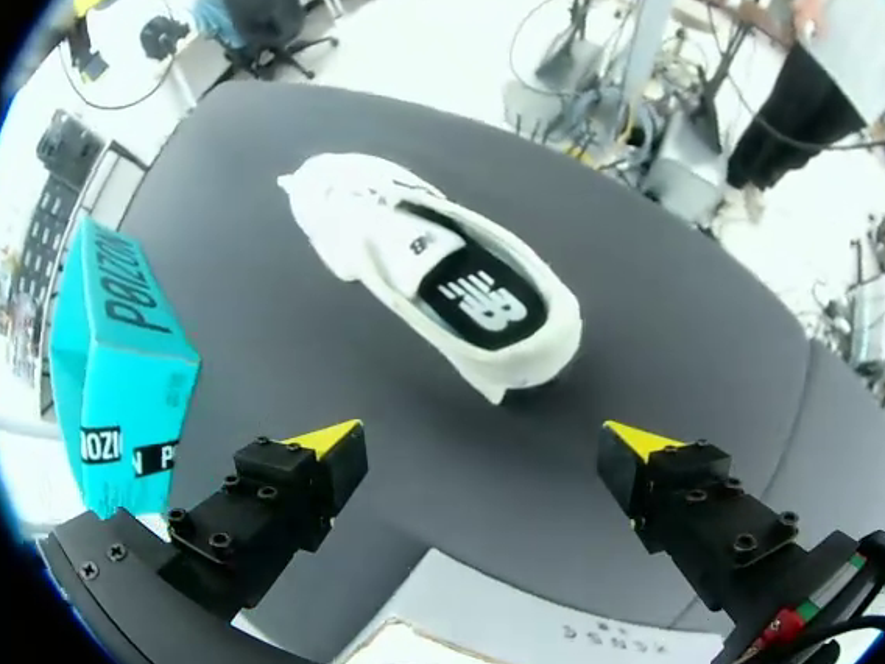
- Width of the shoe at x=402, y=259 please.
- 8 centimeters.
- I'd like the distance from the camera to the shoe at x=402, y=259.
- 19 centimeters.
